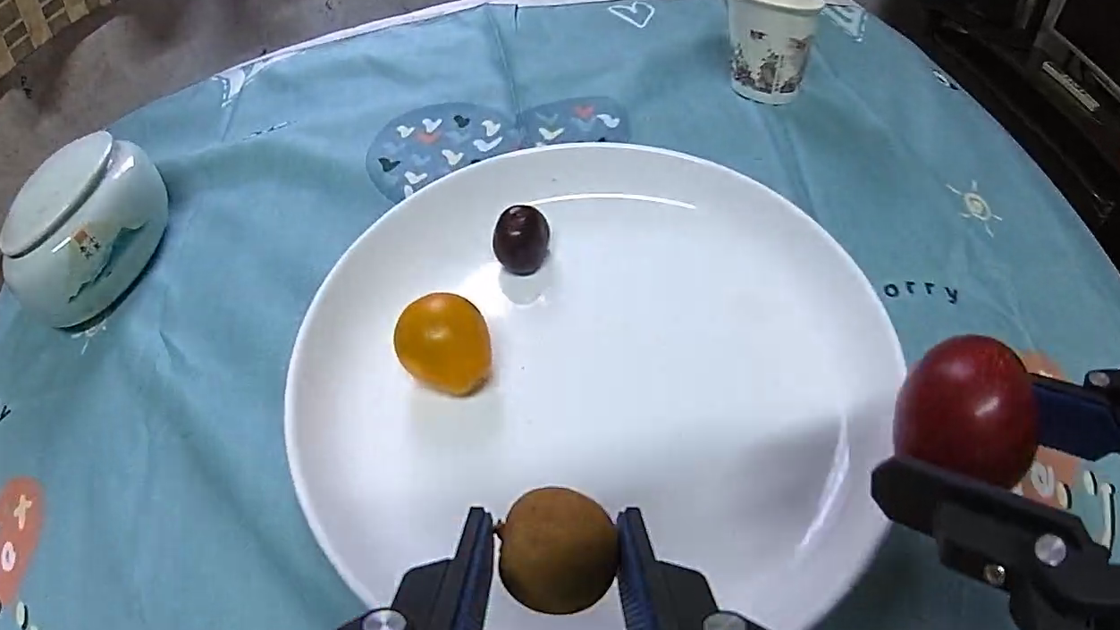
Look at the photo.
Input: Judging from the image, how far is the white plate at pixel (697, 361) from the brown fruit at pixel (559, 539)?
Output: 5.8 in.
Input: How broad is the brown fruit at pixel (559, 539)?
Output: 0.9 in.
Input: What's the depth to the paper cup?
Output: 11.0 in.
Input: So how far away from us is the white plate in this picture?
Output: 9.2 in.
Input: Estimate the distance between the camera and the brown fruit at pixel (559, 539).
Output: 4.2 in.
